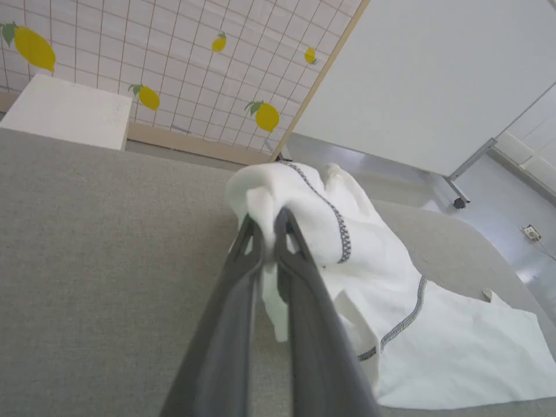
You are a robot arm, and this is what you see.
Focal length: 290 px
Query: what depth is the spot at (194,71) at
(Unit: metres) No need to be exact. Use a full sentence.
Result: The distance from the camera to the spot at (194,71) is 0.70 meters.
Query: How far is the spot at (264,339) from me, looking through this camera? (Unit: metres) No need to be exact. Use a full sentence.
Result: Looking through the camera, the spot at (264,339) is about 0.23 meters away.
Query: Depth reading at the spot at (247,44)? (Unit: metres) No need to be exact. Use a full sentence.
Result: Looking through the camera, the spot at (247,44) is about 0.68 meters away.
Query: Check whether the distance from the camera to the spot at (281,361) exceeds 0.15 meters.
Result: yes
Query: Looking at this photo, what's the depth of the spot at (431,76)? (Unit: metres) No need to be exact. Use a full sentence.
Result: The spot at (431,76) lies at roughly 1.10 meters from the camera.
